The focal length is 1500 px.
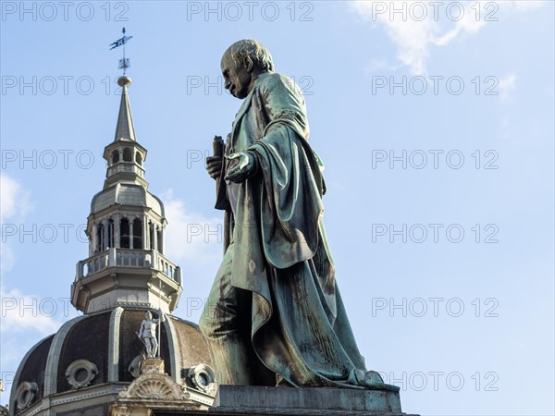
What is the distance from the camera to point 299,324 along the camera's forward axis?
11016 mm

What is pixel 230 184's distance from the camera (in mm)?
11781

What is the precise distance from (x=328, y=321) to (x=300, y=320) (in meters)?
0.23

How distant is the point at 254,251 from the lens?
11.1m

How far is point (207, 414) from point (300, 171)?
2.40 m

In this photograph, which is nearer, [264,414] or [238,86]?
[264,414]

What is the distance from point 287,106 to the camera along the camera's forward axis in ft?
39.2

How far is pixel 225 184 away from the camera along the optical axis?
11984 millimetres

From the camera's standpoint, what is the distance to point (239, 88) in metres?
12.6

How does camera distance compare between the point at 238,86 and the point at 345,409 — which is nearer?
the point at 345,409

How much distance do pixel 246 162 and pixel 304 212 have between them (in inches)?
23.2

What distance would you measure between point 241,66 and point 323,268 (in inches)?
81.8

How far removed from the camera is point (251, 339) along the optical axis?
1115 cm

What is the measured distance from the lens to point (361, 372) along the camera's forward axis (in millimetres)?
10703

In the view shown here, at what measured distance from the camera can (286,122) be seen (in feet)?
38.7

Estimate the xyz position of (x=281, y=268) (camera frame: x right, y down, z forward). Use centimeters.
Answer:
(3, 45, 1108)

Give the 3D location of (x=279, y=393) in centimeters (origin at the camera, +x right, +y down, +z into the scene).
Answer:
(2, 129, 1041)

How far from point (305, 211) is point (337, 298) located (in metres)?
0.70

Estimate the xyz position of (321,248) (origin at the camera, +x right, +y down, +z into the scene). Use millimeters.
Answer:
(336, 307, 11477)

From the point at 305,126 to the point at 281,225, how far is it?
1122mm
